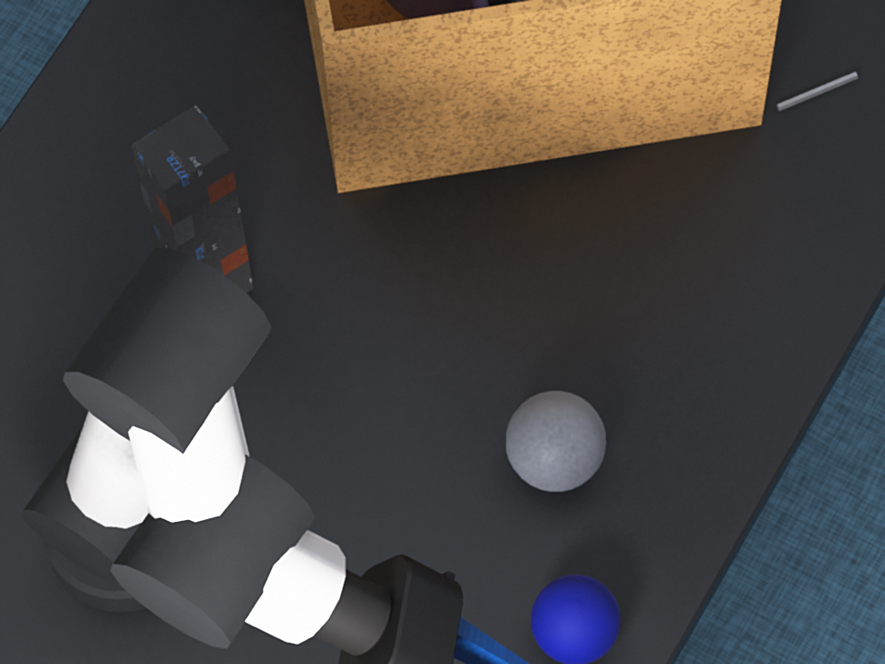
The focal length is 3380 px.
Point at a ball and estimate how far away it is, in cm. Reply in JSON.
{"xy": [575, 620], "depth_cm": 216.6}
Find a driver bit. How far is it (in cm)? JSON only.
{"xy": [817, 91], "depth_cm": 236.8}
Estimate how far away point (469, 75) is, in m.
2.218
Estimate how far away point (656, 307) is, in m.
2.312
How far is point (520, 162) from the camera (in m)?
2.354
